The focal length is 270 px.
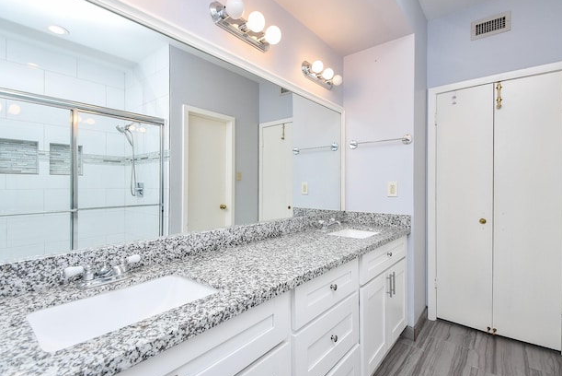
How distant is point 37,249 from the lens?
87 centimetres

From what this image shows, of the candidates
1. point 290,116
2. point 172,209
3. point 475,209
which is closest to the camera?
point 172,209

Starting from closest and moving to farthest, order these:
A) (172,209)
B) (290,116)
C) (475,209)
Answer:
(172,209) → (290,116) → (475,209)

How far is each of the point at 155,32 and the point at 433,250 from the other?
2538 millimetres

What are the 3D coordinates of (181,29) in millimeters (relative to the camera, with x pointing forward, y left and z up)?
(1157, 423, 670)

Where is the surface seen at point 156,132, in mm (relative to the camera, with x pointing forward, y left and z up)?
(1154, 526, 236)

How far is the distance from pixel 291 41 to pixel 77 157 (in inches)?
57.0

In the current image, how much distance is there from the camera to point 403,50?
2.16m

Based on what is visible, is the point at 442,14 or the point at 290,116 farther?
the point at 442,14

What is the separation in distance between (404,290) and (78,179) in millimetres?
2148

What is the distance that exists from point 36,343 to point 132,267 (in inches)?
18.3

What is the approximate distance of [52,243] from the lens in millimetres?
911

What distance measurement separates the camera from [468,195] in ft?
7.39

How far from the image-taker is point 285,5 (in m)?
1.71

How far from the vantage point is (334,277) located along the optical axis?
4.11ft

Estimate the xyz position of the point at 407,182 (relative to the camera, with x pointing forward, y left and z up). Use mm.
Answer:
(2151, -982, 47)

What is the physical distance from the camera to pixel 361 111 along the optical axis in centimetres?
237

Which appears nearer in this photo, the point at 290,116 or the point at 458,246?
the point at 290,116

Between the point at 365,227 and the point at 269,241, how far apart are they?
3.13 ft

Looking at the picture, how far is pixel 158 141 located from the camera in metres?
1.16

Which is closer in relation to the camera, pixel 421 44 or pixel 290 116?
pixel 290 116

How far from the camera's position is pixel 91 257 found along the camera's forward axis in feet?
3.12

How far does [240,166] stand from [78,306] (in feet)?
3.14
